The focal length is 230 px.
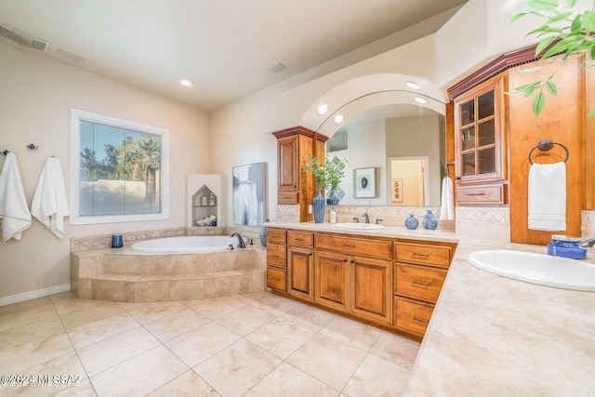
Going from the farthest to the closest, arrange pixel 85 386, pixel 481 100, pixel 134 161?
pixel 134 161
pixel 481 100
pixel 85 386

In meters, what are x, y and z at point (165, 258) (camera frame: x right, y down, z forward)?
(-1.69, 0.77, 2.96)

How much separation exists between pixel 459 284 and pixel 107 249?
4.02 meters

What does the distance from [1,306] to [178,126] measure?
10.3ft

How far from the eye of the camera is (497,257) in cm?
130

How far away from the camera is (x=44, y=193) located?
280 centimetres

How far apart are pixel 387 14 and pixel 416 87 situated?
2.45 feet

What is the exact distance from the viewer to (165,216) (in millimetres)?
3990

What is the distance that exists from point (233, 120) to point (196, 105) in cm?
82

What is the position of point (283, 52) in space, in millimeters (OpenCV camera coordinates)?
(-175, -1768, 2812)

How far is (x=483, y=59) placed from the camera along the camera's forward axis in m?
1.64

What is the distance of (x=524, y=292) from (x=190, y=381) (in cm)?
188

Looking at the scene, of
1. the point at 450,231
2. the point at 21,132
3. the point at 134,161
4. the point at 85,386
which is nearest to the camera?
the point at 85,386

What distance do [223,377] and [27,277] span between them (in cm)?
298

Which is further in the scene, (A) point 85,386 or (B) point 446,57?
(B) point 446,57

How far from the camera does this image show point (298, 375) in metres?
1.59

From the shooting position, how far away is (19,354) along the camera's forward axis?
1792 millimetres

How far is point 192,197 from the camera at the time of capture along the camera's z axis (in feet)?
14.0

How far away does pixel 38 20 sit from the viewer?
2303 mm

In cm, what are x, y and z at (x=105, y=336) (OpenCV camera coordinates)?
(-169, 121, 204)

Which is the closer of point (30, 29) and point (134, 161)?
point (30, 29)

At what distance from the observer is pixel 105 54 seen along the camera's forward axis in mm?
2805

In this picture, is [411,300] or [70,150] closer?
[411,300]
